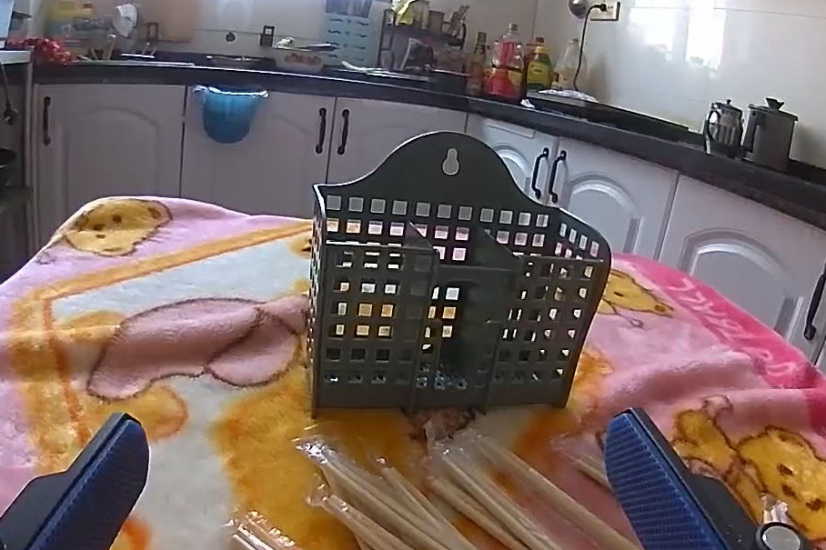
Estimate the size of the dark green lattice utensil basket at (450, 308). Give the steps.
Real size: about 17.8 cm
Opposite edges: (455, 410), (463, 134)
Apparent size = sqrt((463 - 455)^2 + (410 - 134)^2) = 276 px
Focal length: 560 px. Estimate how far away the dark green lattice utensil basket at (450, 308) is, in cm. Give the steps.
Distance from the camera = focal length * real size / apparent size = 560 * 17.8 / 276 = 36.1 cm
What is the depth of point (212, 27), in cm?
183.5
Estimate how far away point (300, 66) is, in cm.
177.3
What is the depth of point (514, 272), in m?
0.313
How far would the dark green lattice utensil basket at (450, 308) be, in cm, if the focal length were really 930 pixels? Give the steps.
Distance from the camera = focal length * real size / apparent size = 930 * 17.8 / 276 = 60.0 cm
